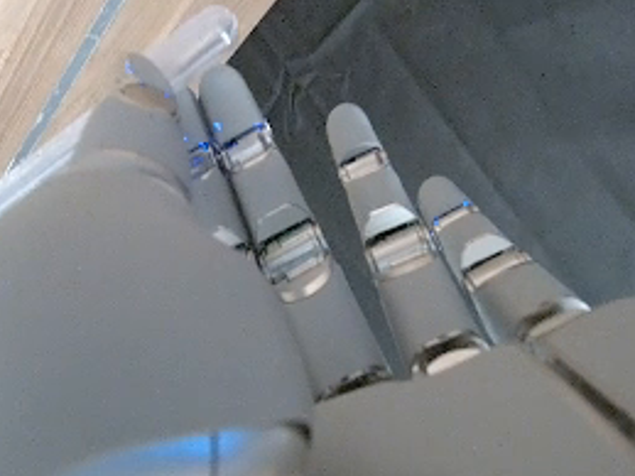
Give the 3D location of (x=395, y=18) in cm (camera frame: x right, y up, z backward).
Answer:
(8.3, 21.9, -60.1)

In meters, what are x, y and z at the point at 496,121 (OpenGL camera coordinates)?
(0.189, 0.114, -0.597)

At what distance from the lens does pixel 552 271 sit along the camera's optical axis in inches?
24.57

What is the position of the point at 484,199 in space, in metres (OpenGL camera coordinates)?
(0.185, 0.039, -0.627)

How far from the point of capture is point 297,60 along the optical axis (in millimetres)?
654

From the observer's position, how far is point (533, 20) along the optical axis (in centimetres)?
55.6

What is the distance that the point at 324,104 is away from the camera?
659 mm

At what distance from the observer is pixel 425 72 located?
60.8 centimetres

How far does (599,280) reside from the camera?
0.610 metres

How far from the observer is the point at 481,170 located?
2.025 feet

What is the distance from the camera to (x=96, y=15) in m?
0.414

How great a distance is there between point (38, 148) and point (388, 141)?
0.377 metres

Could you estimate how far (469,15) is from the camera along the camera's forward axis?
576 millimetres
